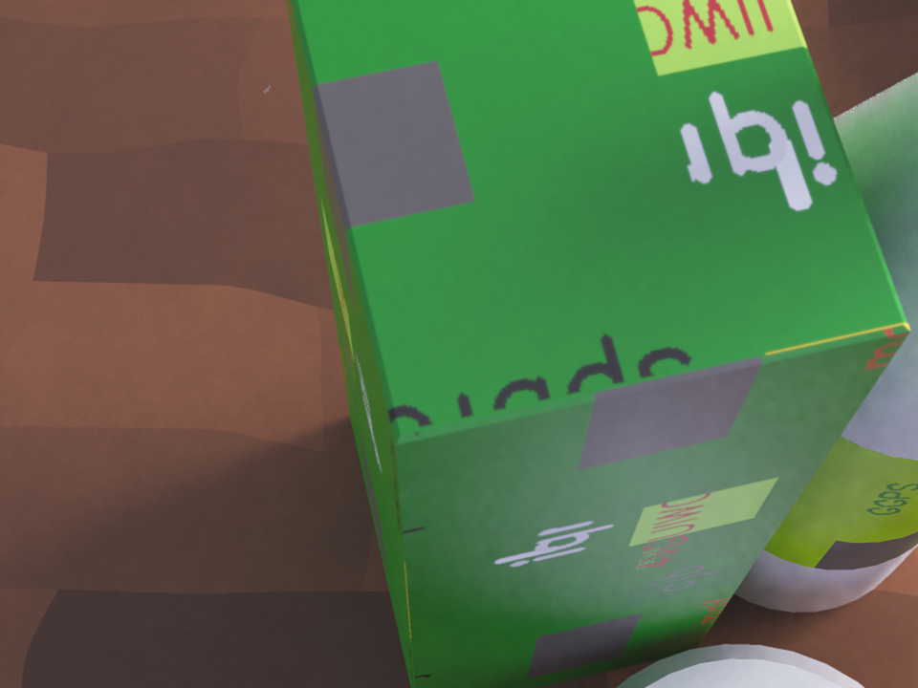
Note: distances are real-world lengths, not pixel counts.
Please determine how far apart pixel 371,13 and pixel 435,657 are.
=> Straight-line distance, pixel 371,13 to pixel 435,657: 147 millimetres.
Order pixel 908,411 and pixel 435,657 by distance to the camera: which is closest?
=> Of pixel 908,411 and pixel 435,657, the camera is closer to pixel 908,411.
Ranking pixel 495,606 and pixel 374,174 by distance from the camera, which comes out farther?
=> As for pixel 495,606 and pixel 374,174, the farther away is pixel 495,606.
